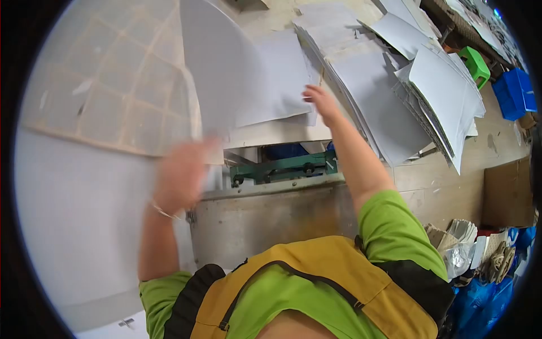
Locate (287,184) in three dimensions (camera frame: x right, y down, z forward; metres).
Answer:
(0.024, 0.052, 0.494)

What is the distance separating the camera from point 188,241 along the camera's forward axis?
567 millimetres

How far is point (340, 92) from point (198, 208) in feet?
2.097

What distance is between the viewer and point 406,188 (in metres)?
1.039

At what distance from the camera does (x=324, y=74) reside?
56.2 centimetres

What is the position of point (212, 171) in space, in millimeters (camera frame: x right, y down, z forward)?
(-322, 24, 792)

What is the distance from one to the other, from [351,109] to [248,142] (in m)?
0.368

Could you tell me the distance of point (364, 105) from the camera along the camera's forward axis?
0.476 metres

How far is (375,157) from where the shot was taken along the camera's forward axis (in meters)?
0.325

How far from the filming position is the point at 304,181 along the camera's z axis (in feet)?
1.595

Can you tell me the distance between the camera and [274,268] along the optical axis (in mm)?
257

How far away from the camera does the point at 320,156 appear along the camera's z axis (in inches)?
26.86

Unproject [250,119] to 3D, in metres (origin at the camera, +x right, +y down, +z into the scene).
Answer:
(-0.103, -0.165, 0.594)

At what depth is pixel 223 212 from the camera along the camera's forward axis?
526 mm
